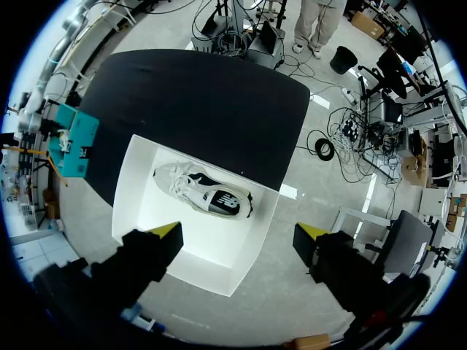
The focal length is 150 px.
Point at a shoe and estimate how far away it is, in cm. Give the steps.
Location: (185, 181)
Endpoints: (194, 208), (210, 177)
Size in pixels = √((210 − 194)² + (208 − 177)²) = 35 px
True size ≈ 8.9 cm
Depth = focal length × true size ÷ size in pixels = 150 × 8.9 ÷ 35 = 38.1 cm
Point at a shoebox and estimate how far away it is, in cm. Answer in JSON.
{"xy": [220, 251], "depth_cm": 44.2}
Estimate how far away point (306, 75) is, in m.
1.202
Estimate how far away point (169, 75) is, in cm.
46.4
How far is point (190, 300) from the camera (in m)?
1.192
